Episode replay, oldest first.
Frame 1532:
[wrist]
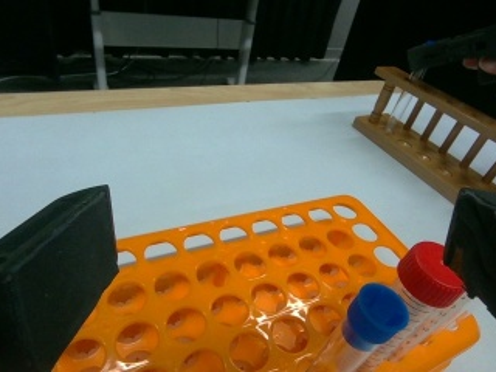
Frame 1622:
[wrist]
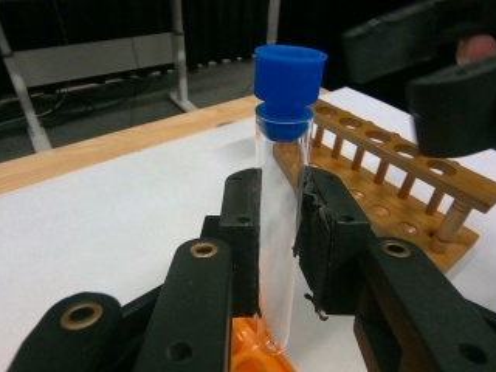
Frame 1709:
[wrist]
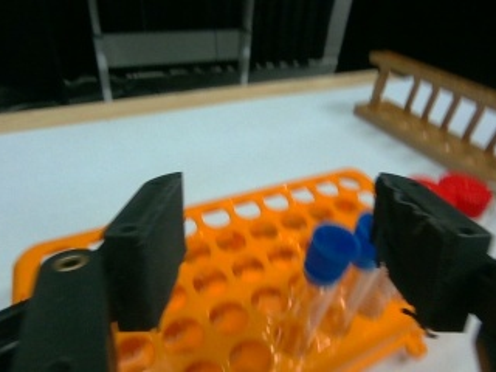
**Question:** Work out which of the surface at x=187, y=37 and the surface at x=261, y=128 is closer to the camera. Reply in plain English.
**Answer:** The surface at x=261, y=128 is nearer.

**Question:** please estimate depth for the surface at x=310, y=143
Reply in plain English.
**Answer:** The depth is 406 mm.

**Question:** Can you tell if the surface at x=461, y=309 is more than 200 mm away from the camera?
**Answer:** No

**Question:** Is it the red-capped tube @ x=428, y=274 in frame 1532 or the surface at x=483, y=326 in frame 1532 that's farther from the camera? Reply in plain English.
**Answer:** The surface at x=483, y=326 in frame 1532 is more distant.

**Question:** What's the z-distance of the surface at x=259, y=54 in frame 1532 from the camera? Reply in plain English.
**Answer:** 2438 mm.

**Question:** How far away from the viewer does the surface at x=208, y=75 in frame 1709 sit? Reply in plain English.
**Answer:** About 2305 mm.

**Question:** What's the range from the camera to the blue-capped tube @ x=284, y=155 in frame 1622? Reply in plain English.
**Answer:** About 76 mm from the camera.

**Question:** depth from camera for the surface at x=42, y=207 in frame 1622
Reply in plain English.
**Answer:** Roughly 331 mm from the viewpoint.

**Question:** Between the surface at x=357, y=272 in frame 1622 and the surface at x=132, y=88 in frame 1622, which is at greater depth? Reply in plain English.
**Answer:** The surface at x=132, y=88 in frame 1622 is deeper.

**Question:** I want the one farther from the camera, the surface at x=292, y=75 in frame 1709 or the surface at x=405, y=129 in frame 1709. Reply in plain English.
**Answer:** The surface at x=292, y=75 in frame 1709 lies farther out.

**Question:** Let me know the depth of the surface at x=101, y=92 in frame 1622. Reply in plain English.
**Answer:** Roughly 2023 mm.

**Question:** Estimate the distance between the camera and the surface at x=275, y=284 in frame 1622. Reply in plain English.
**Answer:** I'd say 93 mm.

